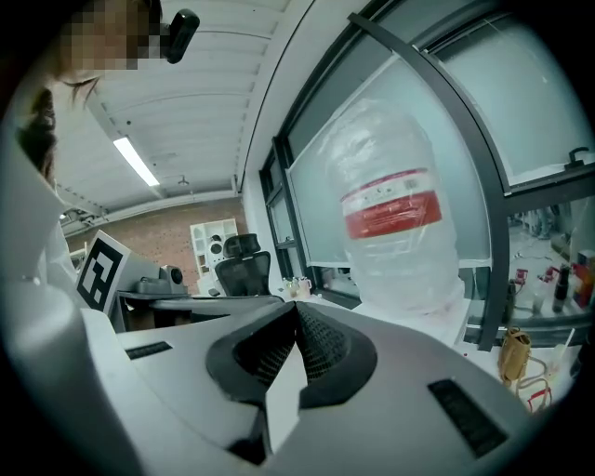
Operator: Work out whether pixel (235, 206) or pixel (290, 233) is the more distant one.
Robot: Pixel (235, 206)
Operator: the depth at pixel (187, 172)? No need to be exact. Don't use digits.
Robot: Two hundred twenty-three centimetres
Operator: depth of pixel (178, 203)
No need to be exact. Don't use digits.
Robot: Two hundred sixty-four centimetres
